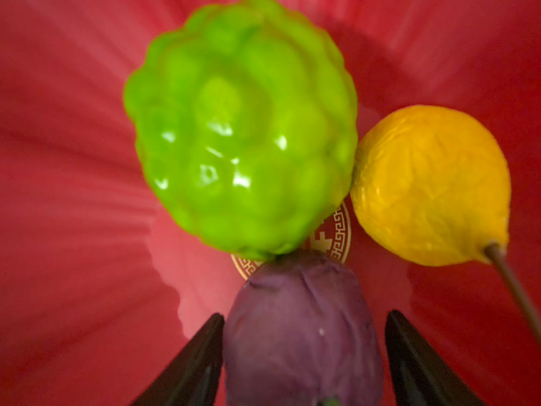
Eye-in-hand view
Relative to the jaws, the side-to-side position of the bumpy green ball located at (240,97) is 1.1 centimetres left.
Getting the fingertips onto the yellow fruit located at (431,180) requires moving 3.5 centimetres right, 6.1 centimetres up and 0.5 centimetres back.
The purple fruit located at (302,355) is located 4.0 centimetres from the end effector's fingertips.
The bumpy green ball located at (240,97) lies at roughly 4.6 centimetres from the camera.
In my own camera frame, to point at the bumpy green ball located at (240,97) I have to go up.
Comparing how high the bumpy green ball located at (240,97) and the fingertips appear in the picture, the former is higher.
